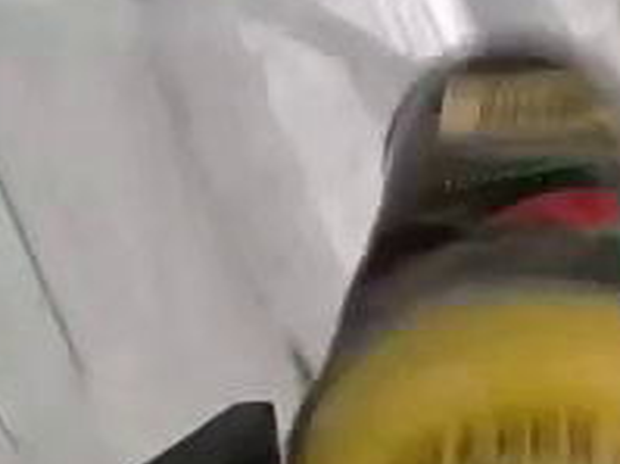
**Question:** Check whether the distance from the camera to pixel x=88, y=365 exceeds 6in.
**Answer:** Yes

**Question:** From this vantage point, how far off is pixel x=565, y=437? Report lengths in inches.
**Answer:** I'd say 3.2in.

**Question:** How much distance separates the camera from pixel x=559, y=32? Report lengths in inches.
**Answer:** Around 9.2in.

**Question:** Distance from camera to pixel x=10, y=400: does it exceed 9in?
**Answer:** Yes

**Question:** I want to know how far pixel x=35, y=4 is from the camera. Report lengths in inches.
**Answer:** About 11.3in.

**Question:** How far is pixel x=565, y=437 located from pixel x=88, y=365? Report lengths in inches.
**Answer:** I'd say 8.3in.

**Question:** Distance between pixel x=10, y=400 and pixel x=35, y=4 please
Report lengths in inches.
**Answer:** Roughly 4.2in.

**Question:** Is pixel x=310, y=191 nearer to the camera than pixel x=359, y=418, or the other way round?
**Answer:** Pixel x=359, y=418, I think.

